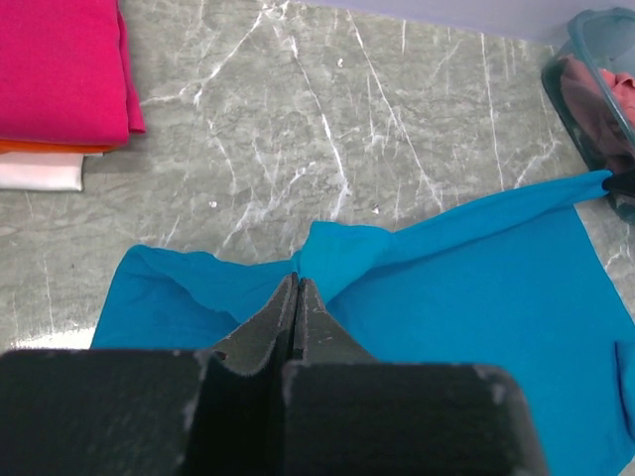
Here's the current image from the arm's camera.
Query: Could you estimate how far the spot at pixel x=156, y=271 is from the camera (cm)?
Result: 32.8 cm
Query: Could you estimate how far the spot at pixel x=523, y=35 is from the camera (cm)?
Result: 64.2 cm
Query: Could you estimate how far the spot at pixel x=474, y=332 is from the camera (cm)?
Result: 43.2 cm
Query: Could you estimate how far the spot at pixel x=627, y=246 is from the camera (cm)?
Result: 58.0 cm
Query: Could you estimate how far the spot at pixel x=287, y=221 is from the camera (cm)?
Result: 39.4 cm
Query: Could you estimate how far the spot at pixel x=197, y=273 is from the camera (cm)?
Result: 33.2 cm
